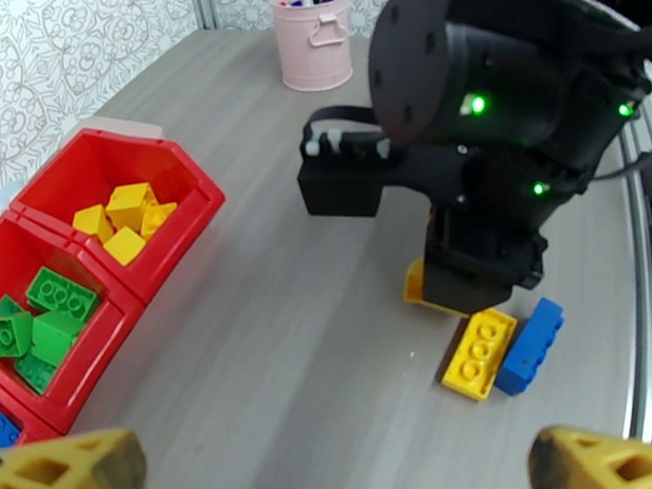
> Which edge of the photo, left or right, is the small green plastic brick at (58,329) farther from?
right
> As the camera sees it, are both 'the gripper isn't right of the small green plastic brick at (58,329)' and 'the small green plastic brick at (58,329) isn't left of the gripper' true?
no
